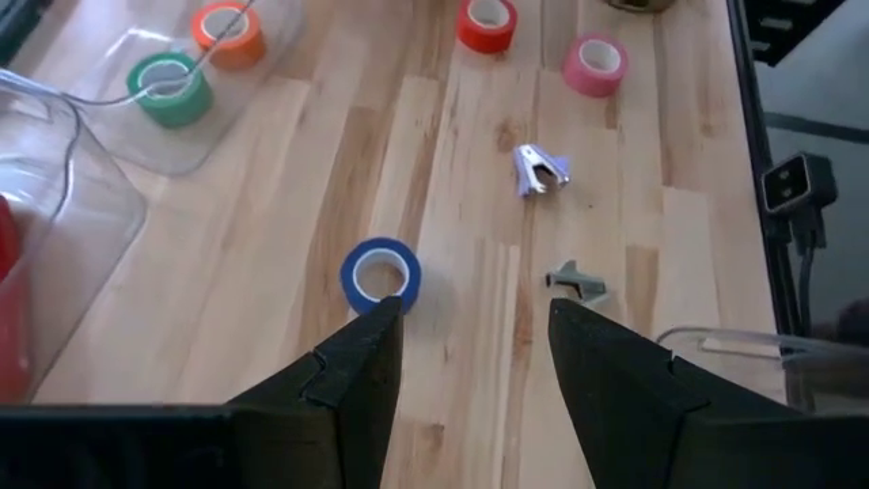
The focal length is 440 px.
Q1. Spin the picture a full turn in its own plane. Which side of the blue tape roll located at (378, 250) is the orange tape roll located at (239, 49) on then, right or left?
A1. left

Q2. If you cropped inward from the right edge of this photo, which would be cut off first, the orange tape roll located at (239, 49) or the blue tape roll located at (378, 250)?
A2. the blue tape roll

